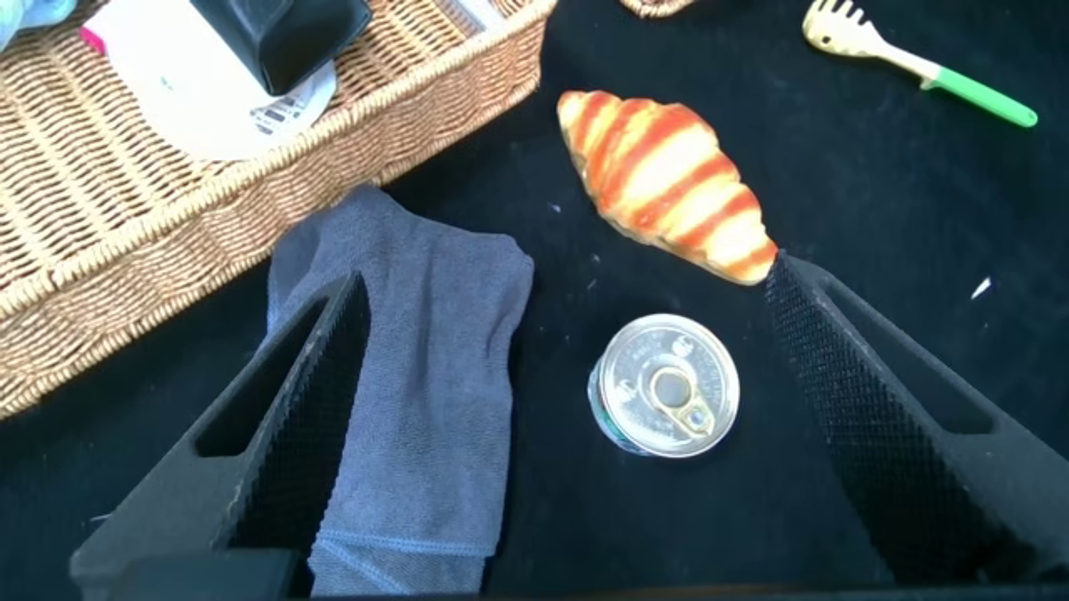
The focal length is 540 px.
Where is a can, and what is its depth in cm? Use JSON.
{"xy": [662, 389], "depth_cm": 24.9}
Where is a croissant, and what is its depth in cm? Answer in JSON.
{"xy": [658, 172], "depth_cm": 28.3}
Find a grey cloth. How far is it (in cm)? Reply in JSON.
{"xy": [410, 528], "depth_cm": 23.6}
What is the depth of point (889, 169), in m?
0.352
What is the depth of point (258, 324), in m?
0.271
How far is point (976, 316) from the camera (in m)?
0.319
